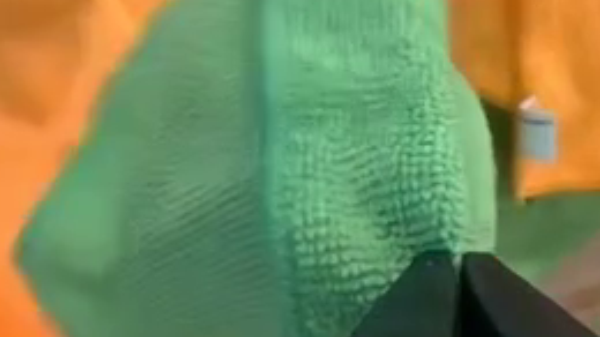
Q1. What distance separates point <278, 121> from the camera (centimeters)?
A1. Along the camera's viewing axis, point <278, 121> is 12 cm out.

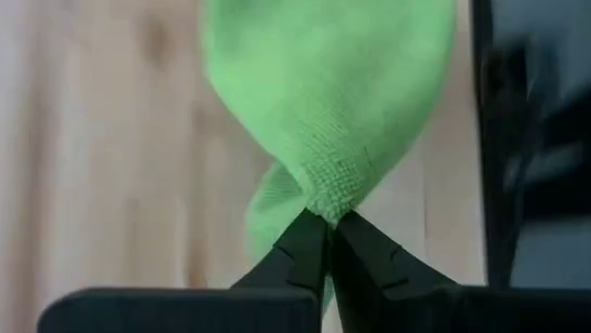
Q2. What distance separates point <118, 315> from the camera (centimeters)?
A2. Along the camera's viewing axis, point <118, 315> is 3 cm out.

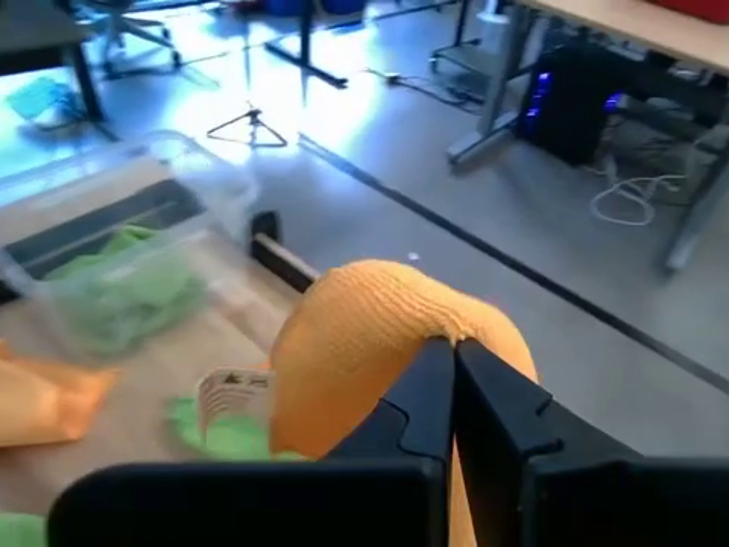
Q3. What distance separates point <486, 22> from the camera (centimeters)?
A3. Along the camera's viewing axis, point <486, 22> is 395 cm out.

